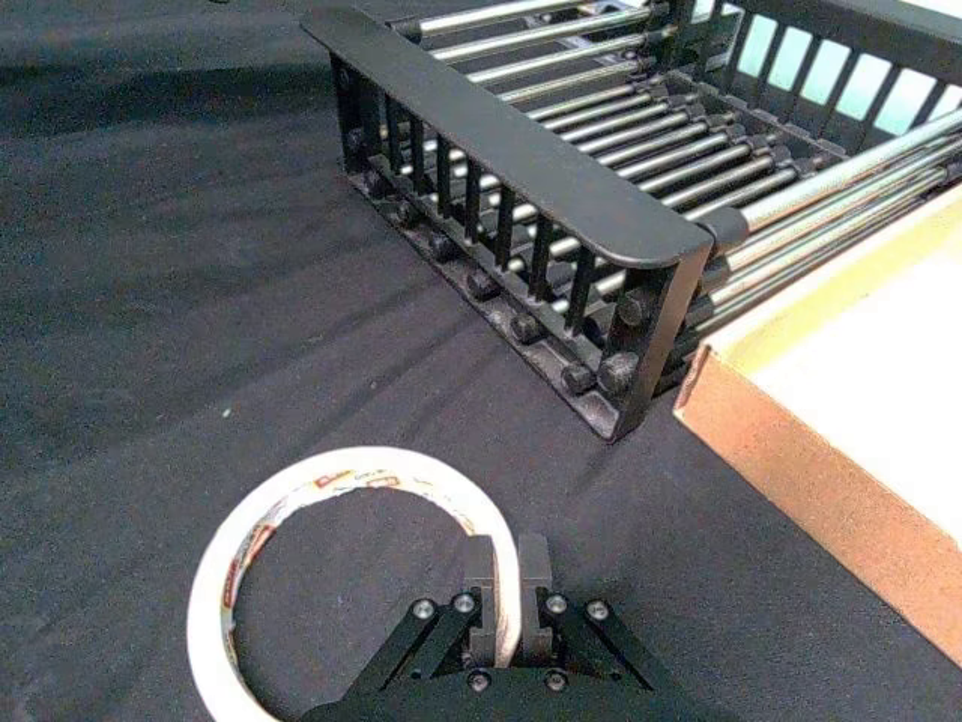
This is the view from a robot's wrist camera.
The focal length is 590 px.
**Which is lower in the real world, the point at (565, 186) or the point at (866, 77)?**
It's the point at (866, 77).

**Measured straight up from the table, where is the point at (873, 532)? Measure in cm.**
It's 2.2 cm up.

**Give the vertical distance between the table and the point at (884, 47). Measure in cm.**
It's 7.7 cm up.

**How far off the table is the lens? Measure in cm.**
The camera is at 17.7 cm.

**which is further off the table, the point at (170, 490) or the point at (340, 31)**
It's the point at (340, 31).

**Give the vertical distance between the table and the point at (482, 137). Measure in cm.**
It's 8.7 cm up.

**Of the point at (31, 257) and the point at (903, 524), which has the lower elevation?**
The point at (31, 257) is lower.

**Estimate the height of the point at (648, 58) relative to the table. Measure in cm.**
Its height is 3.2 cm.

